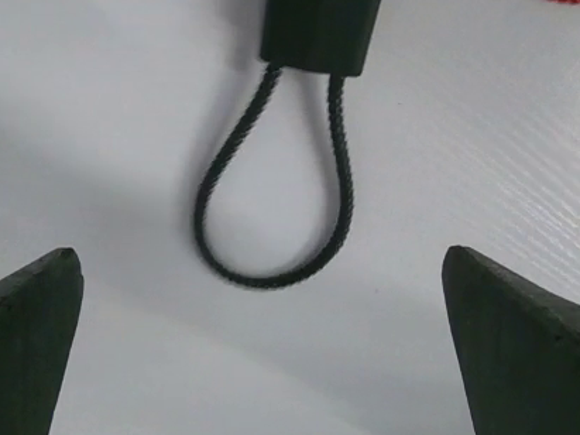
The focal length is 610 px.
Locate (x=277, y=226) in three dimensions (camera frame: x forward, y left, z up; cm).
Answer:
(25.2, 0.6, -0.4)

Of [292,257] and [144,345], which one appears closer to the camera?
[292,257]

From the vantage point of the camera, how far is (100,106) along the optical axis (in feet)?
0.70

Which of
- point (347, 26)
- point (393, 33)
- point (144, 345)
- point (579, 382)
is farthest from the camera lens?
point (144, 345)

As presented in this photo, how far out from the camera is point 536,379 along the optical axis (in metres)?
0.10

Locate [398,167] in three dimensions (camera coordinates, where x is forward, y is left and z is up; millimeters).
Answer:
(235, -42, 20)

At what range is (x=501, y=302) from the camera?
11.4 cm

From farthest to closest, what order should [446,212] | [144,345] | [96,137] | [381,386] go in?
[381,386] > [144,345] > [446,212] > [96,137]

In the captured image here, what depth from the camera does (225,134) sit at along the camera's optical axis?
0.22 meters

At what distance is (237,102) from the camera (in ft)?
0.71

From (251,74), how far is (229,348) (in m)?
0.14

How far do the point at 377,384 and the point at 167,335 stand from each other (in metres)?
0.11

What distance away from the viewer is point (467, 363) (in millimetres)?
135

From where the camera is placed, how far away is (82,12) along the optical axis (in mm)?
194

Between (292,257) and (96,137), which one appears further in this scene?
(292,257)

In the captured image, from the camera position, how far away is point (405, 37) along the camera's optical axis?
0.666 ft

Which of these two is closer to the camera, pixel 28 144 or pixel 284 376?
pixel 28 144

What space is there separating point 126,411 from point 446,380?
6.64 inches

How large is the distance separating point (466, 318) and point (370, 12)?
95 millimetres

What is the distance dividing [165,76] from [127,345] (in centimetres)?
14.3

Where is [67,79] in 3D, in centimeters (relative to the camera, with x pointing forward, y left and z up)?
(20.8, 7.8, 4.8)

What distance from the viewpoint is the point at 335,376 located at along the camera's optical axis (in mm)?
313

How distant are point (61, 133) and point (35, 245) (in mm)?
58
